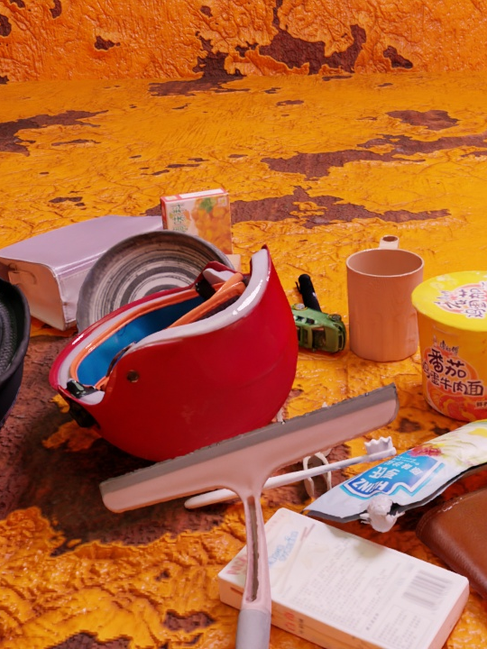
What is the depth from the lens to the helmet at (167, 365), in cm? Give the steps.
Opposite edges: (53, 388), (287, 299)
Real size across the line of sight ≈ 22.8 cm
Size in pixels = sqrt((287 - 53)^2 + (388 - 299)^2) = 250 px
Focal length ≈ 830 px
Distance from the camera = focal length * real size / size in pixels = 830 * 22.8 / 250 = 75.7 cm
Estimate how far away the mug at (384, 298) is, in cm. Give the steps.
Opposite edges: (384, 235), (384, 362)
Real size across the line of sight ≈ 14.2 cm
Size in pixels = 362 - 235 = 127 px
Distance from the camera = focal length * real size / size in pixels = 830 * 14.2 / 127 = 92.8 cm
